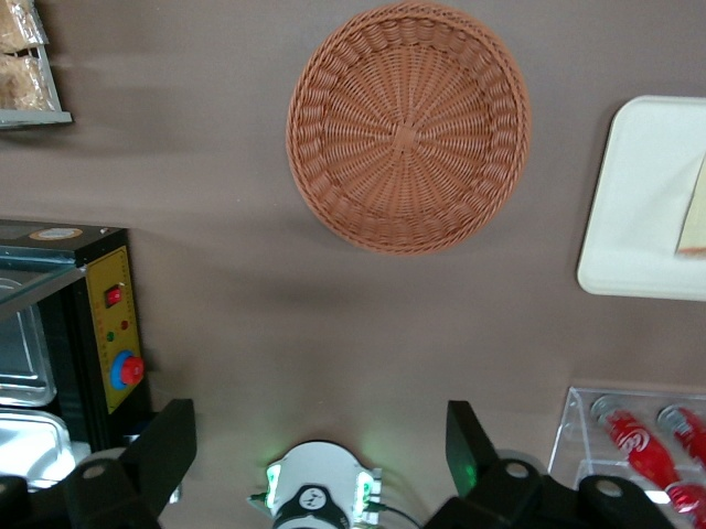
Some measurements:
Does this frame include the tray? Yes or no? Yes.
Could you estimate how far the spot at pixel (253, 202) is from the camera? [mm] Roughly 608 millimetres from the viewpoint.
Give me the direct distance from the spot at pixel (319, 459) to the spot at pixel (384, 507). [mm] Close to 171 millimetres.
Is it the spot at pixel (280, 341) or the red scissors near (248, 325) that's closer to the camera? I don't see the red scissors anywhere in the frame.
